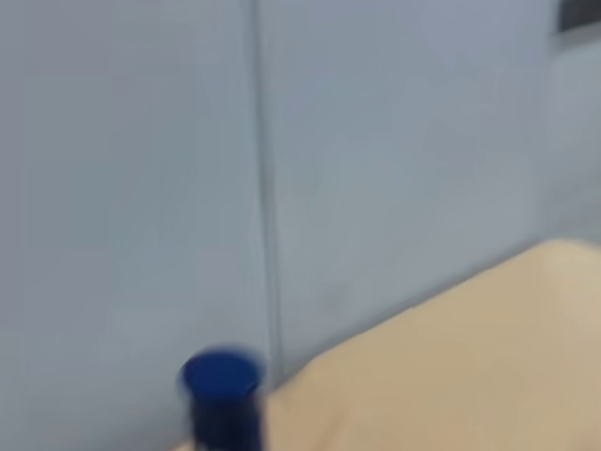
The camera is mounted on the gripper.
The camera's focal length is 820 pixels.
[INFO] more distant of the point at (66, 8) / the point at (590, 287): the point at (590, 287)
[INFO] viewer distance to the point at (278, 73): 63 centimeters
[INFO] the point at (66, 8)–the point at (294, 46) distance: 19 centimeters
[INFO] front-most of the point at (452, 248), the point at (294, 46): the point at (294, 46)
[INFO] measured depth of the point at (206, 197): 62 centimeters
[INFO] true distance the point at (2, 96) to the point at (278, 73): 21 centimeters
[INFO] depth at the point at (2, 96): 50 centimeters
